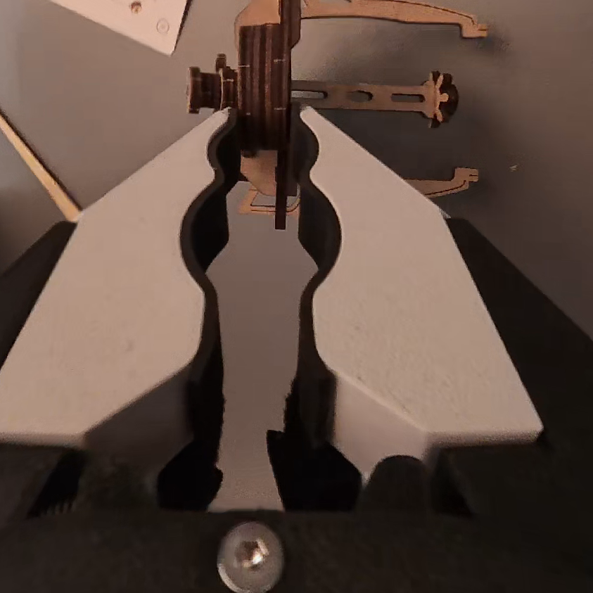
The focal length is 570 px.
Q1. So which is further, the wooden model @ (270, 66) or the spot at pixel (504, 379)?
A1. the wooden model @ (270, 66)

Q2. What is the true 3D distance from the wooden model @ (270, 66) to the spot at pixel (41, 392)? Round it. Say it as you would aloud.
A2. nine centimetres

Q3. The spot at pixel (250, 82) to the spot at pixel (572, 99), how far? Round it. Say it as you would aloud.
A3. eleven centimetres

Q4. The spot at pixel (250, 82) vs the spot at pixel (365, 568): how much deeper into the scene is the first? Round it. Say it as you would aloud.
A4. eight centimetres

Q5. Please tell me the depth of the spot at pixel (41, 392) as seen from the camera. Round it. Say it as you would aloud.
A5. seven centimetres

